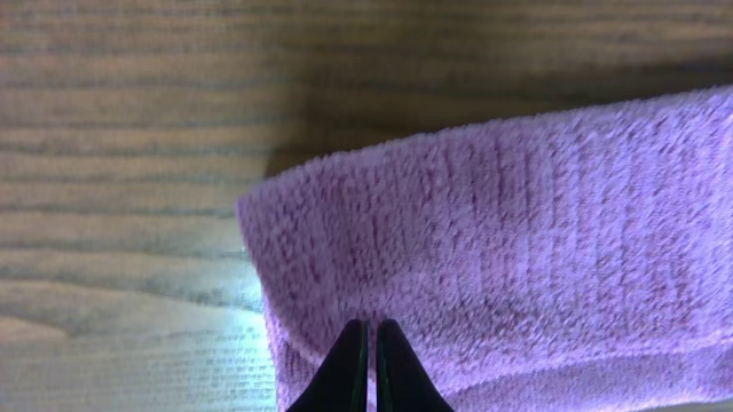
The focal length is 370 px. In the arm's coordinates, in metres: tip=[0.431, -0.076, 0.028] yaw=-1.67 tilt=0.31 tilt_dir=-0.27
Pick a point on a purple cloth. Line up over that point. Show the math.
Purple cloth: at (525, 234)
Spot straight below the gripper: (363, 307)
Error right in the picture ≈ 0.048 m
Error up in the picture ≈ 0.024 m
Picture right, in the arm's axes = (cos(yaw), sin(yaw)) = (cos(-1.67), sin(-1.67)) = (-0.099, -0.995)
Picture up, in the arm's axes = (-sin(yaw), cos(yaw)) = (0.995, -0.099)
Move = error right · picture right + error up · picture up = 0.048 · (-0.099, -0.995) + 0.024 · (0.995, -0.099) = (0.019, -0.050) m
New position = tip + move = (0.431, -0.076) + (0.019, -0.050) = (0.450, -0.126) m
Distance to move = √(0.019² + (-0.050)²) = 0.053 m
Lined up before the move (within 0.02 m)? 0.053 ≥ 0.02, so no
